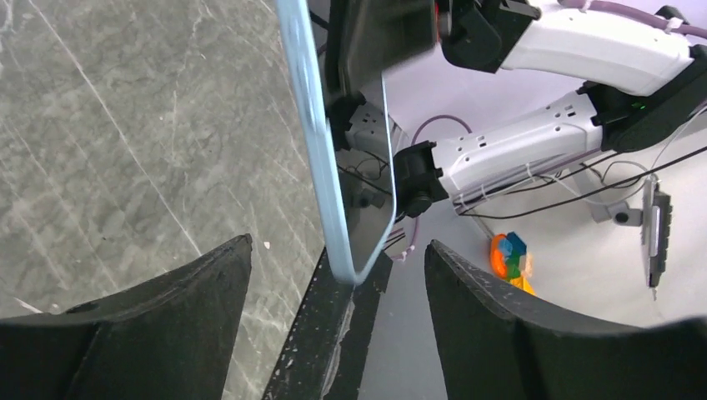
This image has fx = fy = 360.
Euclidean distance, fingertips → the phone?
around 4 centimetres
